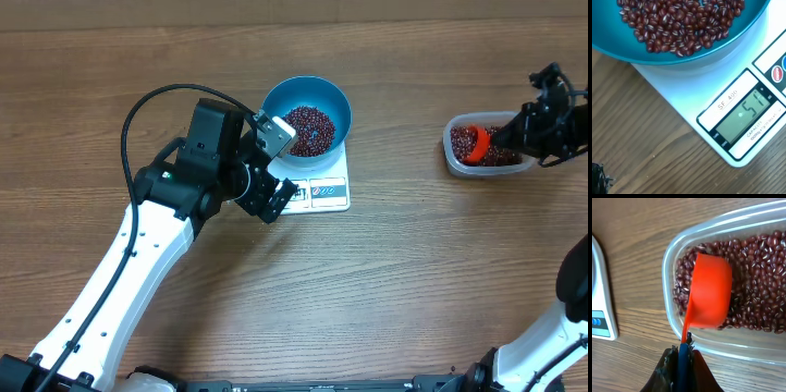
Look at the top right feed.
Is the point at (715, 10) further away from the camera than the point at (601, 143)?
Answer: no
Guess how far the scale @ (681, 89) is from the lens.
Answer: around 26.2 cm
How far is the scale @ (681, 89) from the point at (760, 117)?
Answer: around 7.7 cm
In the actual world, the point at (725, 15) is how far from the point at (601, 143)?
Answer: around 17.2 cm
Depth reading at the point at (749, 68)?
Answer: around 25.5 cm
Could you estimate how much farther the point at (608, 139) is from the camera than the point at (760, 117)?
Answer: around 4.0 cm
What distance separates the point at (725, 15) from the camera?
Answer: around 24.2 cm
